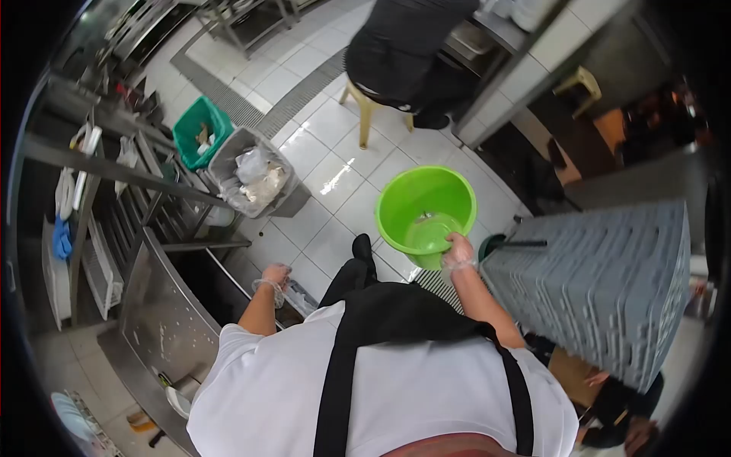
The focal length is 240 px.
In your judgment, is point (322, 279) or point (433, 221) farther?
point (322, 279)

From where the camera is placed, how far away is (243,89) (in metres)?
1.43

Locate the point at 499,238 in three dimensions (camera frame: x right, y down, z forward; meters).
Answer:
(0.877, 0.060, 1.363)

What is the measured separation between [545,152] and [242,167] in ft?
6.66

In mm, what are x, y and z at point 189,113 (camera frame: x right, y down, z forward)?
(-999, -658, 923)

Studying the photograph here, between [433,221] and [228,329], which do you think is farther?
[433,221]

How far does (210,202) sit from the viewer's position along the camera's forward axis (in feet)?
3.12

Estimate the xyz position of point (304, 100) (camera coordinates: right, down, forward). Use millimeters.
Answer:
(-441, -928, 1467)

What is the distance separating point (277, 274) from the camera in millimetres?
624

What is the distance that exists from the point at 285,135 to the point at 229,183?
66.9 cm

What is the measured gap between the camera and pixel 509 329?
14.74 inches

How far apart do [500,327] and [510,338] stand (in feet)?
0.11

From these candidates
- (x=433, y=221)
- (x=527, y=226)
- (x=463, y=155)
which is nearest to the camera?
(x=433, y=221)

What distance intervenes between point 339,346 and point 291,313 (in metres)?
1.10

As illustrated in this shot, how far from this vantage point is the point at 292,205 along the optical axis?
1.41 meters

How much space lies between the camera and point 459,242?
546 mm

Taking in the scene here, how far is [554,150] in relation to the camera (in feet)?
4.63

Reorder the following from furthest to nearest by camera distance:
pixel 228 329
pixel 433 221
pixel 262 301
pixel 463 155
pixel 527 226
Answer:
pixel 463 155
pixel 527 226
pixel 433 221
pixel 262 301
pixel 228 329

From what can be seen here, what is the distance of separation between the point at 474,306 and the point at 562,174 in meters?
1.66

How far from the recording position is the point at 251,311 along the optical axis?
0.45m

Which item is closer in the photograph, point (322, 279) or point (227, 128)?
point (227, 128)

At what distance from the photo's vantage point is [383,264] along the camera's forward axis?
1.30 meters

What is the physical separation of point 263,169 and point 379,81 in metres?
0.67
